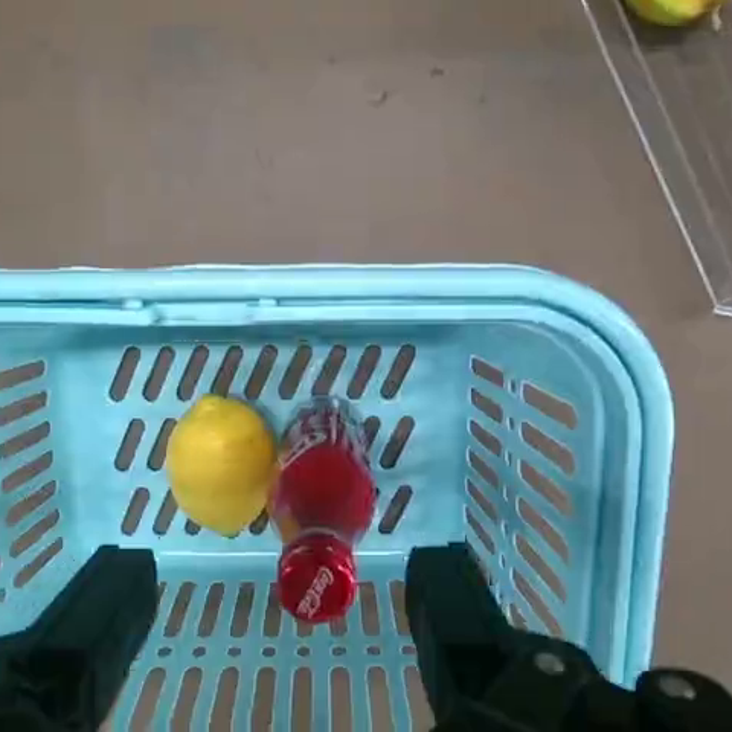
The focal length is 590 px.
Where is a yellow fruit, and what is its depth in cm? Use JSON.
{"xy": [223, 462], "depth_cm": 33.1}
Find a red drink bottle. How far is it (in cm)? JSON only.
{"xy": [322, 494], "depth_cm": 24.9}
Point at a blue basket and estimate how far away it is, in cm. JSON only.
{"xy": [624, 383], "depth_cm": 19.7}
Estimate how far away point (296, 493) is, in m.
0.253
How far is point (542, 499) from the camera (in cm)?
26.6
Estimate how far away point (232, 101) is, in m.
0.348
